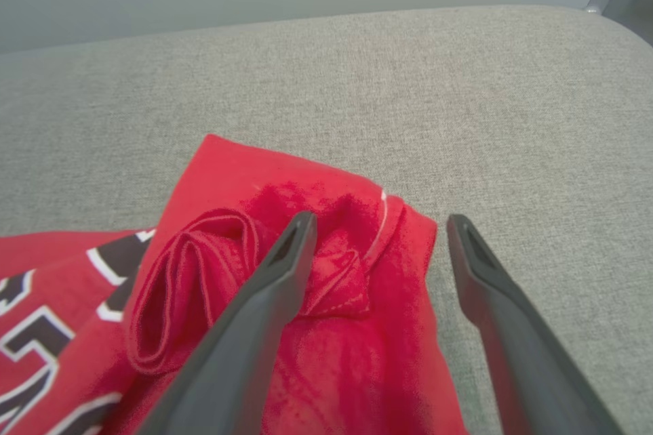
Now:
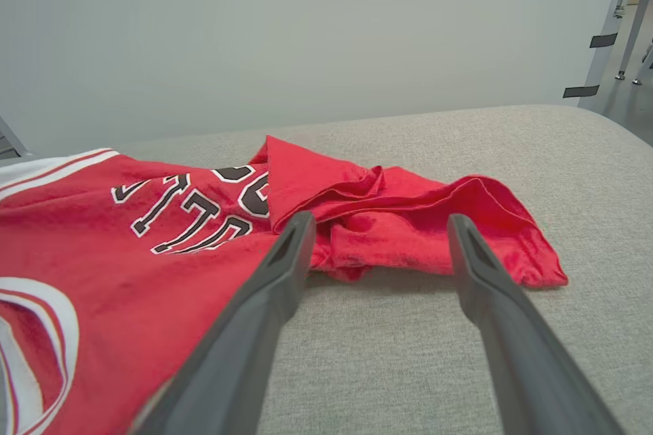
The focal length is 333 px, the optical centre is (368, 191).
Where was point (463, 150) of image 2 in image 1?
[387, 132]
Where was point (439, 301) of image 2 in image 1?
out of view
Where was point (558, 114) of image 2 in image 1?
[573, 39]
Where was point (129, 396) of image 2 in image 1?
out of view
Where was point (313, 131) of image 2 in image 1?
[124, 67]
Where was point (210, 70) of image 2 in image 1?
out of view
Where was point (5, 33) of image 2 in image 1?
out of view
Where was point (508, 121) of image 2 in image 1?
[485, 53]
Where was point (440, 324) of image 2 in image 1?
out of view
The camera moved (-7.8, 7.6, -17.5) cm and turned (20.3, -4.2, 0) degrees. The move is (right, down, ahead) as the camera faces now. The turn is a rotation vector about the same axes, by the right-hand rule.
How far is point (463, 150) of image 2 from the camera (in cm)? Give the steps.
In image 1: (387, 132)
Lens distortion: small
With the camera's turn undone = (387, 132) rotated by (-20.3, 4.2, 0) degrees = (412, 251)
Disparity in y = 251 - 150 = 101 px
Pixels from centre = 251 - 191 = 60 px
Depth = (focal length * move down - pixels from centre * move ahead) / disparity = (333 * 7.6 - 60 * (-17.5)) / 101 = (2530.8 - (-1050)) / 101 = 3580.8 / 101 = 35.5 cm
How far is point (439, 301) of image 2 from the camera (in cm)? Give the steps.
In image 1: out of view, so can't triangulate
Estimated depth ~ 21.5 cm
